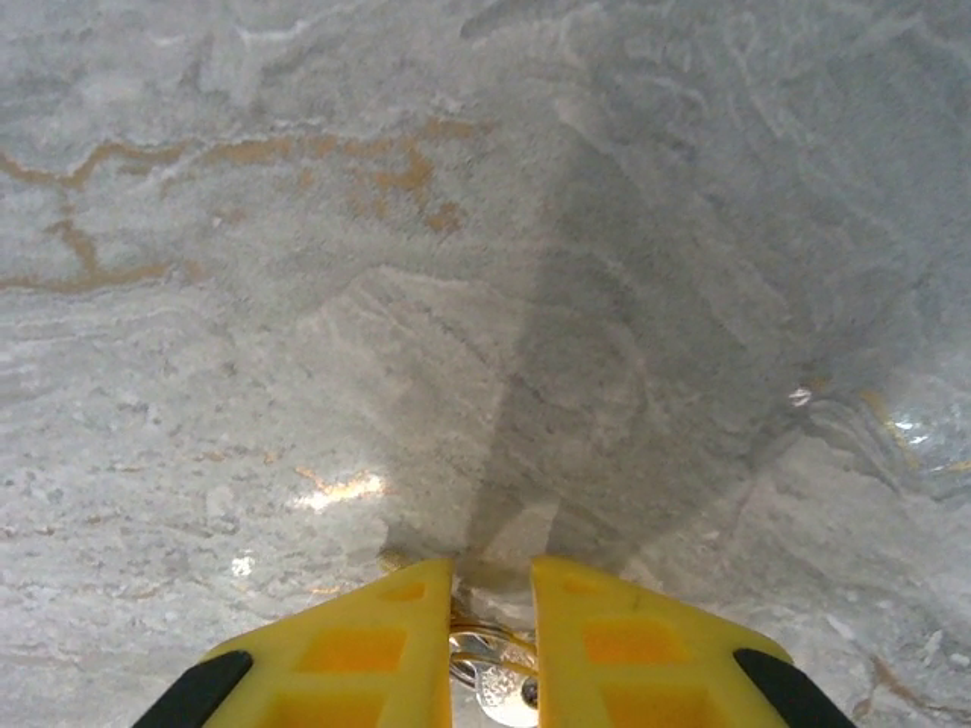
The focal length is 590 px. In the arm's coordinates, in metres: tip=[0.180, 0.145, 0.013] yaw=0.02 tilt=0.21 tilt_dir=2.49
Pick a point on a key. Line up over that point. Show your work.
Key: at (495, 677)
Spot straight below the gripper: (497, 576)
Offset right in the image ≈ 0.000 m
Offset up in the image ≈ -0.021 m
Image right, in the arm's axes = (cos(yaw), sin(yaw)) = (cos(0.02), sin(0.02)) = (1.000, 0.020)
Image up, in the arm's axes = (-sin(yaw), cos(yaw)) = (-0.020, 1.000)
Move = offset right × image right + offset up × image up = 0.000 × (1.000, 0.020) + (-0.021) × (-0.020, 1.000) = (0.000, -0.021) m
Goal = tip + move = (0.180, 0.145) + (0.000, -0.021) = (0.180, 0.124) m
Distance to move = √(0.000² + (-0.021)²) = 0.021 m
Lined up before the move (within 0.02 m)? 0.021 ≥ 0.02, so no
